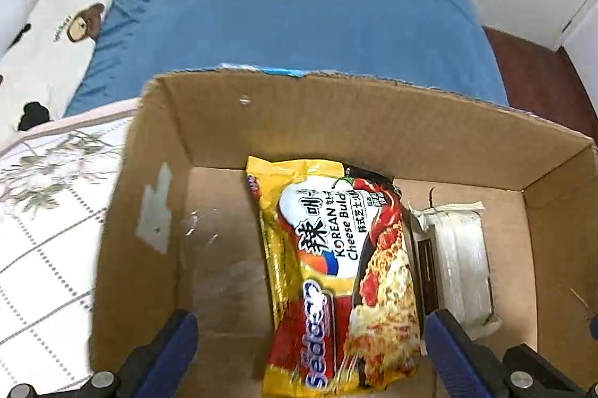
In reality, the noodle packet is 9.7 centimeters wide.
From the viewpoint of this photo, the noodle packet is 21.5 centimeters away.
